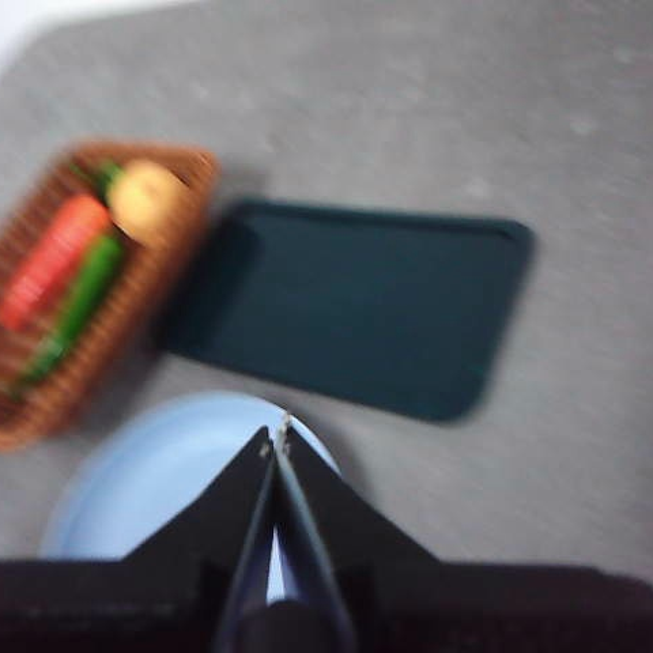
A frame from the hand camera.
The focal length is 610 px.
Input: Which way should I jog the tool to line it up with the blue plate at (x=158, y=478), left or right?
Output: Left
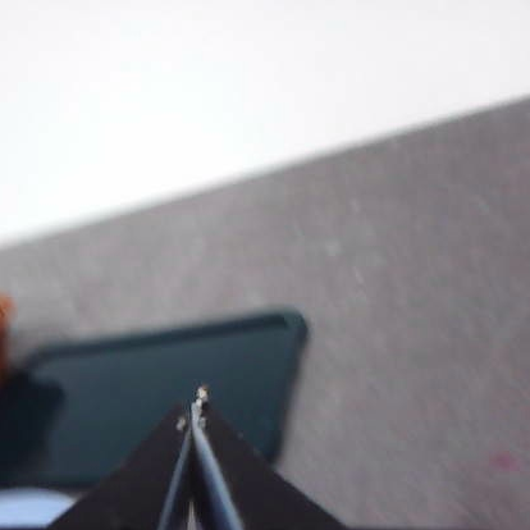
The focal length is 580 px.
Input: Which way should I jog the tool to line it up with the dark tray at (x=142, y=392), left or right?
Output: Left
